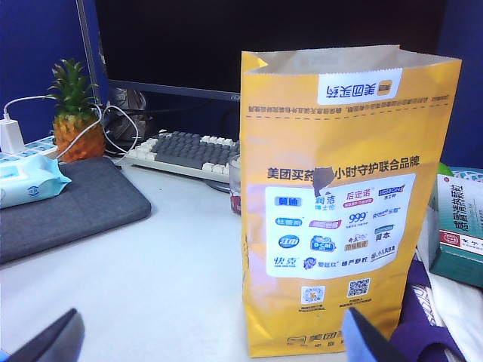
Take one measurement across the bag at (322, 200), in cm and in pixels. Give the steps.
Physical size ≈ 14.9 cm
Endpoints: (242, 202), (428, 199)
Apparent size = √((428 - 242)² + (202 - 199)²) = 186 px
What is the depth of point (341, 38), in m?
0.52
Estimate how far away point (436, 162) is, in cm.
26.1
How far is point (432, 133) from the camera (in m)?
0.25
